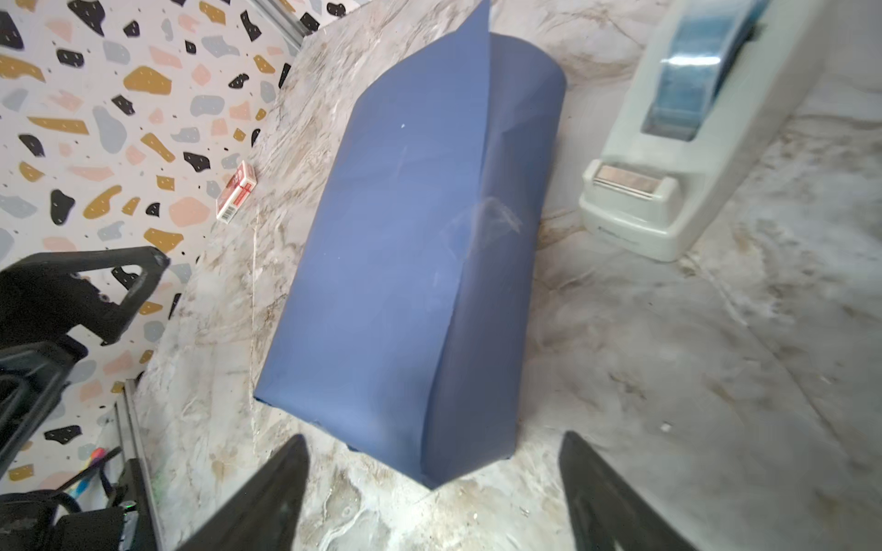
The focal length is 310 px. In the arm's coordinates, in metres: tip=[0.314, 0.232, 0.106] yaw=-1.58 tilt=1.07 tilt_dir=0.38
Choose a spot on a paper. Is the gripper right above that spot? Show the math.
Paper: pixel (396, 352)
Where the gripper would land: (529, 445)
Offset right in the picture ≈ -0.022 m
Offset up in the picture ≈ 0.033 m
Picture right, in the arm's axes = (cos(yaw), sin(yaw)) = (cos(-1.58), sin(-1.58)) = (-0.009, -1.000)
Picture up, in the arm's axes = (-sin(yaw), cos(yaw)) = (1.000, -0.009)
Move = offset right * picture right + offset up * picture up = -0.022 * (-0.009, -1.000) + 0.033 * (1.000, -0.009) = (0.033, 0.022) m
New position = tip + move = (0.314, 0.232) + (0.033, 0.022) = (0.347, 0.254) m
Length of the move = sqrt(0.033^2 + 0.022^2) = 0.040 m
Lined up (within 0.02 m)? 0.040 >= 0.02, so no
